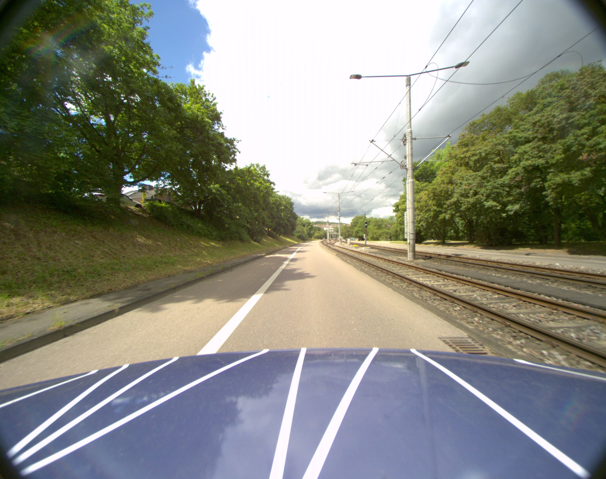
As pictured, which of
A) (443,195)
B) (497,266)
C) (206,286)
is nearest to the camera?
(206,286)

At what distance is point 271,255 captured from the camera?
2244 centimetres

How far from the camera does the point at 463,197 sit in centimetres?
1967

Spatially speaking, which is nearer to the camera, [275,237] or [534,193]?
[534,193]

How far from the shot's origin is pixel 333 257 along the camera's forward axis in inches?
702

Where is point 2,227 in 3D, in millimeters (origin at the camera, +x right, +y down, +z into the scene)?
(-10324, -482, 7290)

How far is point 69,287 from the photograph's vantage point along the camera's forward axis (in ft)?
20.2

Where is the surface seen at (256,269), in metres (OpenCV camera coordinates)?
(-2.78, 1.58, 12.36)

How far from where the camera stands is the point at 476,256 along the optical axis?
49.7ft

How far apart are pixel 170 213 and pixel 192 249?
21.1 ft

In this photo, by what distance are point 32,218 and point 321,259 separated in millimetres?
14948

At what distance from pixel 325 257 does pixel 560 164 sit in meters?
14.9

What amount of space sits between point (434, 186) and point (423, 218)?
5442 millimetres

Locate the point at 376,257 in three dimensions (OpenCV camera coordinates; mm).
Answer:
(5115, 1125, 14993)

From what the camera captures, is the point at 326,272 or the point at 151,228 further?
the point at 151,228

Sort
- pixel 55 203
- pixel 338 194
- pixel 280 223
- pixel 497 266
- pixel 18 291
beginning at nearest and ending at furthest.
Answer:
pixel 18 291 → pixel 497 266 → pixel 55 203 → pixel 338 194 → pixel 280 223

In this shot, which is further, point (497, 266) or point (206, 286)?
point (497, 266)

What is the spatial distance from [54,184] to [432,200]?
31.1 meters

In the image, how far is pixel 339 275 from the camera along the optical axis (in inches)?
372

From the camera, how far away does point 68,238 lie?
8798mm

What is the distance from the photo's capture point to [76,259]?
25.5 ft

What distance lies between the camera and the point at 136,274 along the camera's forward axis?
8477 millimetres

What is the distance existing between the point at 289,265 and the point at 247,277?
4.06m
